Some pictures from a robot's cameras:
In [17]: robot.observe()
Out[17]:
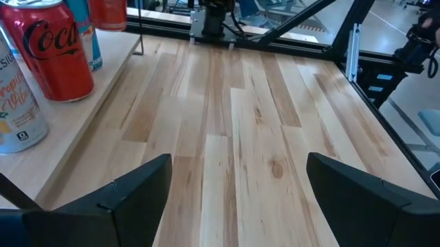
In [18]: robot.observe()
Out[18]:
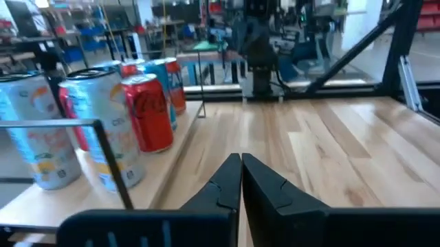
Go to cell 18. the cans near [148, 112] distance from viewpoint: 338 mm
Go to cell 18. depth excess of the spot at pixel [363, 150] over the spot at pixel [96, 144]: 154 mm
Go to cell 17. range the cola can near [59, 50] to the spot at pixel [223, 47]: 422 mm
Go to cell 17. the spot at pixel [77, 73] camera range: 287 mm
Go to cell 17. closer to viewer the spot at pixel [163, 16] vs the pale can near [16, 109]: the pale can near [16, 109]
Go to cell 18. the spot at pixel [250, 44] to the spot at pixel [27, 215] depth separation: 143 mm
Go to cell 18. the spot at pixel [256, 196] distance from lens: 77 mm
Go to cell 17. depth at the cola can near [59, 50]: 255 mm
